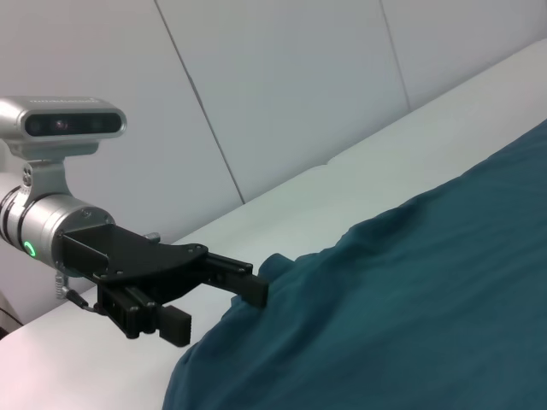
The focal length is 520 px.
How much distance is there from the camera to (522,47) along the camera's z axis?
1056mm

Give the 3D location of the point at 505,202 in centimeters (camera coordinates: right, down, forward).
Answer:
(23.7, -0.5, 54.4)

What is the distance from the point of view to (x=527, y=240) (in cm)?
46.9

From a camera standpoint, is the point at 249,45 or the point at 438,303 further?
the point at 249,45

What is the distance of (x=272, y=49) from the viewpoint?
2.792ft

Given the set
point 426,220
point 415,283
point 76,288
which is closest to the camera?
point 415,283

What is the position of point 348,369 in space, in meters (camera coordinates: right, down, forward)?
(0.055, 0.127, 0.406)

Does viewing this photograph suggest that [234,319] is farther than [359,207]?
No

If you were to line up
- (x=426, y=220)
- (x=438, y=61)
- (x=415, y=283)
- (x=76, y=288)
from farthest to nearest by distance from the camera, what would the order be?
1. (x=438, y=61)
2. (x=76, y=288)
3. (x=426, y=220)
4. (x=415, y=283)

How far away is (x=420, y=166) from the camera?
0.73 metres

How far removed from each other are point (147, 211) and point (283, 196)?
0.724 feet

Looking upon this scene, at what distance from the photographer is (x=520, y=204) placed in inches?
20.82

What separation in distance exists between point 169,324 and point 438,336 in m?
0.21

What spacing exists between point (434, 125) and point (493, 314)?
0.52 metres

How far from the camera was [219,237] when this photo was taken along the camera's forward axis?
0.79 metres

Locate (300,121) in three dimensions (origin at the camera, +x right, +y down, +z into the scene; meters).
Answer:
(0.039, -0.150, 0.903)

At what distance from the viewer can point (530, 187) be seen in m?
0.55

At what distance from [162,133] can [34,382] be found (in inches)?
15.62

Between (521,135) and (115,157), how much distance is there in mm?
579

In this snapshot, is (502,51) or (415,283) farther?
(502,51)

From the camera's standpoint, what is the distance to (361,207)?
2.227 ft

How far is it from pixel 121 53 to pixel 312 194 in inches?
13.78

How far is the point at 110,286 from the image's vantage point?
1.106 ft
